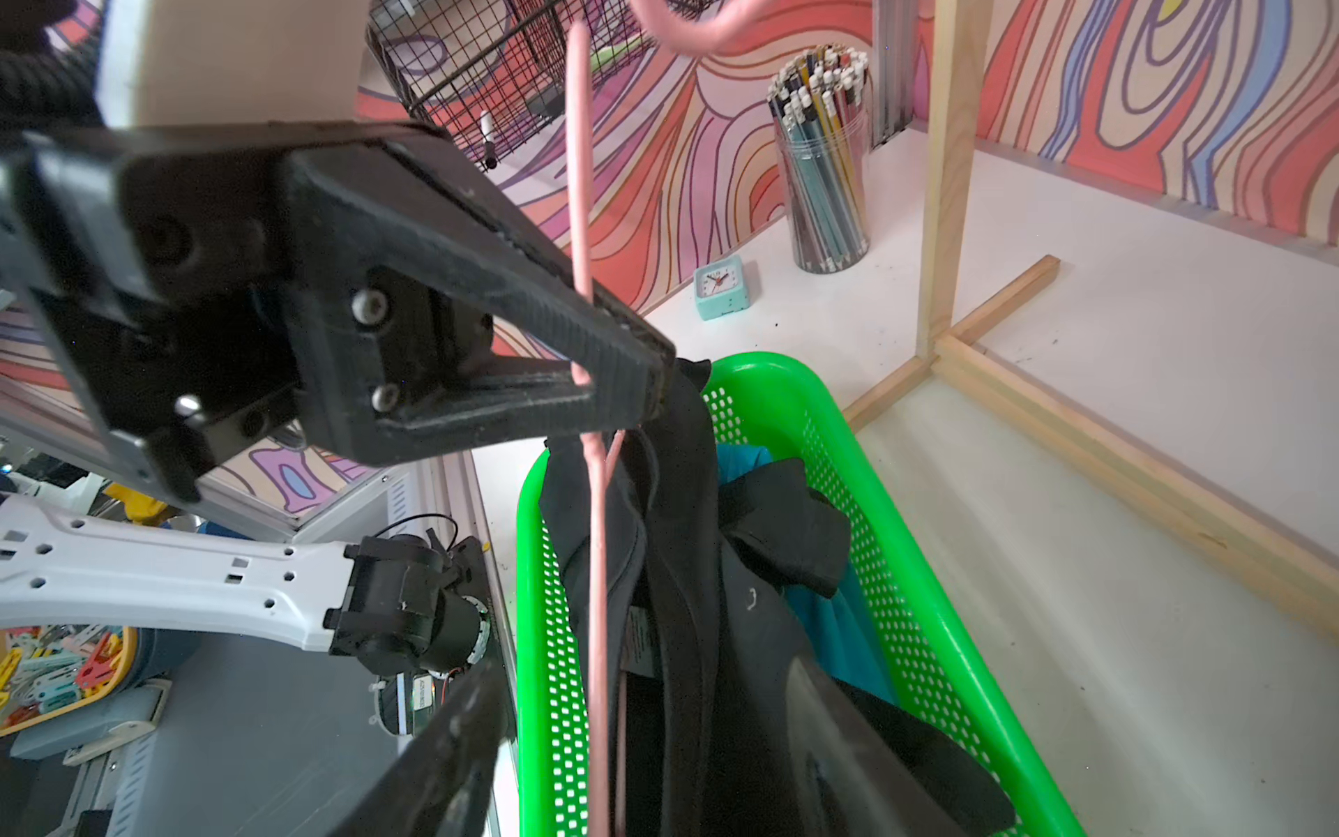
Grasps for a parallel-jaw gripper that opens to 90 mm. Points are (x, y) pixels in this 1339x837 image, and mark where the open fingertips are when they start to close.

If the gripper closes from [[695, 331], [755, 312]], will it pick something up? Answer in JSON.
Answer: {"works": false, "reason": "misses"}

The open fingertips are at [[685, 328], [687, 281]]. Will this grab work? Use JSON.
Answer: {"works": false, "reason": "misses"}

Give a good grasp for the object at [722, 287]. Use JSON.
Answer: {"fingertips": [[693, 301], [755, 282]]}

